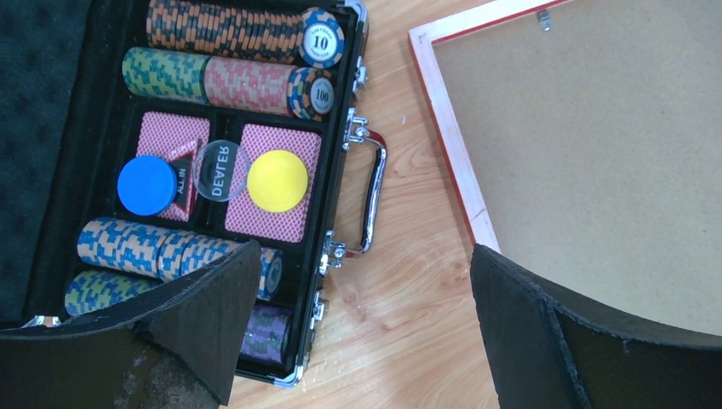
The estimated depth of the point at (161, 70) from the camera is 11.3 inches.
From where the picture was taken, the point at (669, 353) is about 2.0 inches away.
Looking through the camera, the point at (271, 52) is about 11.5 inches away.
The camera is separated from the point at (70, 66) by 11.6 inches.
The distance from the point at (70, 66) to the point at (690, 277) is 20.3 inches.
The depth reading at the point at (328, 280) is 12.1 inches.
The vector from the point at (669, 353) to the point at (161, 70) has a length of 13.3 inches.
